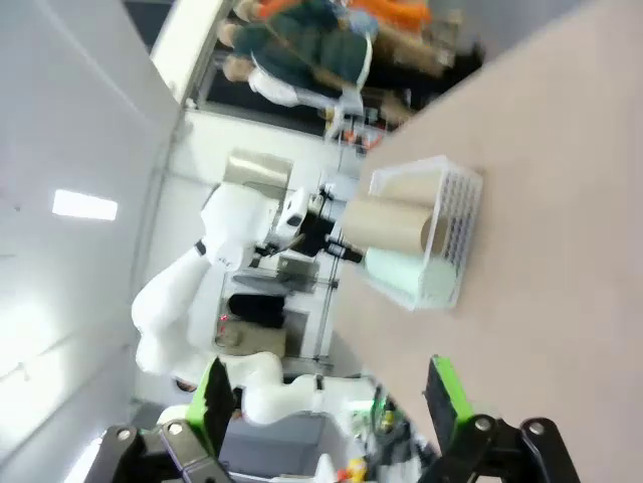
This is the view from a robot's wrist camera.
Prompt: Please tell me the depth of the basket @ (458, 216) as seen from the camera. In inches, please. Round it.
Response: 19 inches

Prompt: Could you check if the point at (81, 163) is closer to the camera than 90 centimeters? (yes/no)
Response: no

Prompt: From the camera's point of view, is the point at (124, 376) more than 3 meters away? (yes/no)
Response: yes

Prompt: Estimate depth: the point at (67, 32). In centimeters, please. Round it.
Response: 134 centimeters

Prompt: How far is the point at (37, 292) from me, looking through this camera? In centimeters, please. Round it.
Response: 176 centimeters

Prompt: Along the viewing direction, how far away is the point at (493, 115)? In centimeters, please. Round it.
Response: 47 centimeters

